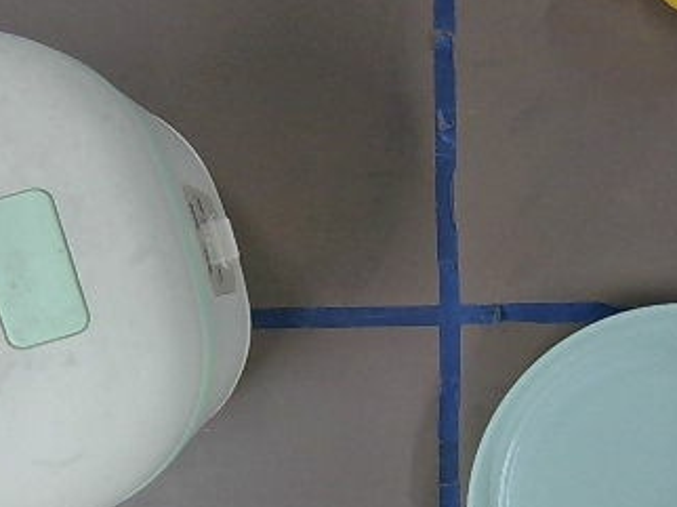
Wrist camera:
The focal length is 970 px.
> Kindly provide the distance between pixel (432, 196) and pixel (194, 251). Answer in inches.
6.9 inches
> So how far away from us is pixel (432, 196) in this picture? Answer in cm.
48.0 centimetres
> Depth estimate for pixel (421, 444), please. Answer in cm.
48.2 centimetres
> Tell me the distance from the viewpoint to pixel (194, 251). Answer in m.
0.335 metres
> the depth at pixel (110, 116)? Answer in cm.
31.4 centimetres
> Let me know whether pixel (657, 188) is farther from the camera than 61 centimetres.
no
